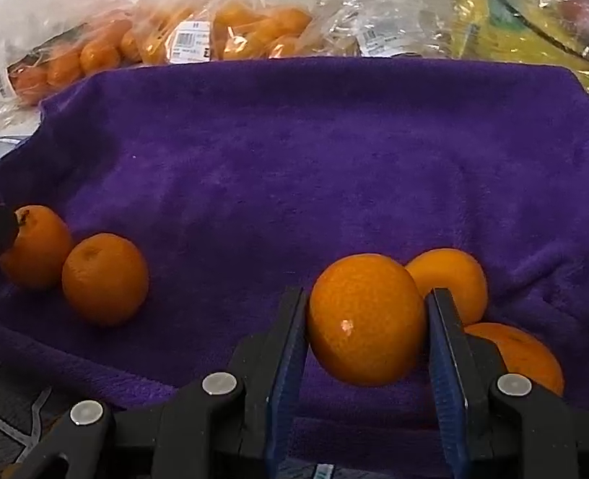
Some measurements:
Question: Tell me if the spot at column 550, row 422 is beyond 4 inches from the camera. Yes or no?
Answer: No.

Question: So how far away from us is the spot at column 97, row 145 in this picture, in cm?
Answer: Around 27.9 centimeters.

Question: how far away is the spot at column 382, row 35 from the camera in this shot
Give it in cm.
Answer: Around 26.0 centimeters.

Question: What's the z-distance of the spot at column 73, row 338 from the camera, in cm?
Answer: Around 18.7 centimeters.

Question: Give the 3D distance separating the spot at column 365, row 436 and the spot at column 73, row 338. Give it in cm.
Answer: Around 14.3 centimeters.

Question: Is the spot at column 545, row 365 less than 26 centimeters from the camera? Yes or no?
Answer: Yes.

